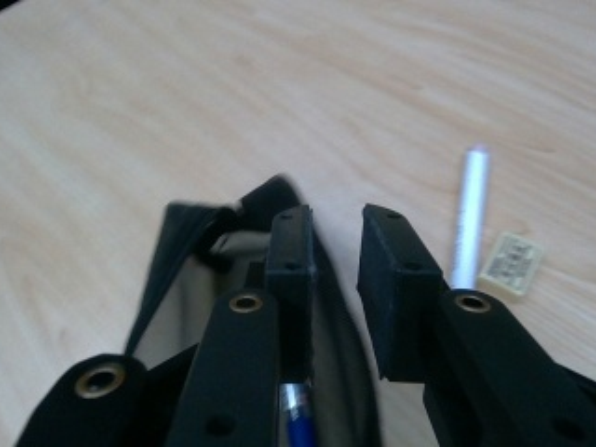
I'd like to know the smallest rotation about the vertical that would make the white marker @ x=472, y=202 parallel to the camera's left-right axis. approx. 72°
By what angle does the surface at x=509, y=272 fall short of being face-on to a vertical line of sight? approx. 3°
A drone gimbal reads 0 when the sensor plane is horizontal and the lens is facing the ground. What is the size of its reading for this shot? approx. 32°
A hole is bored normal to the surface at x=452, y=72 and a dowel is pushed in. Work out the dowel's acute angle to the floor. approx. 90°
